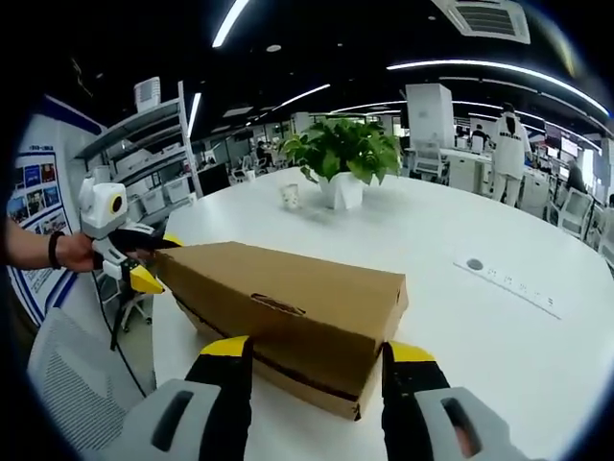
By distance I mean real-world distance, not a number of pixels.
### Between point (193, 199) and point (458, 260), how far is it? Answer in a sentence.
In the real scene, point (458, 260) and point (193, 199) are separated by 147.8 cm, point to point.

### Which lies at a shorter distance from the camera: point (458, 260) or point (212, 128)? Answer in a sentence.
Of point (458, 260) and point (212, 128), the one in front from the camera's view is point (458, 260).

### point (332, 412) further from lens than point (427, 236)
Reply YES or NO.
NO

